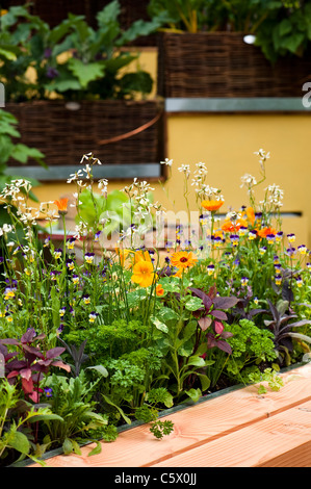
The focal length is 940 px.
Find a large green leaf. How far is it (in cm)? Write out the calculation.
Position in the image: (86, 71)
Edge pixels: (69, 67), (103, 75)
Size in the image = √((103 − 69)² + (75 − 67)²) = 35 px
Actual size ≈ 14.1 cm
Depth = focal length × actual size ÷ size in the image = 940 × 14.1 ÷ 35 = 378.7 cm
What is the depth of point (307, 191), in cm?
398.6
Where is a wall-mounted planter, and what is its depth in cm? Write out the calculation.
Position in the image: (93, 134)
Edge pixels: (20, 130), (161, 140)
Size in the image = √((161 − 20)² + (140 − 130)²) = 141 px
Actual size ≈ 57.5 cm
Depth = focal length × actual size ÷ size in the image = 940 × 57.5 ÷ 141 = 383.3 cm
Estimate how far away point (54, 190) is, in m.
3.82
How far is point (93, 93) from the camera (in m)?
3.94
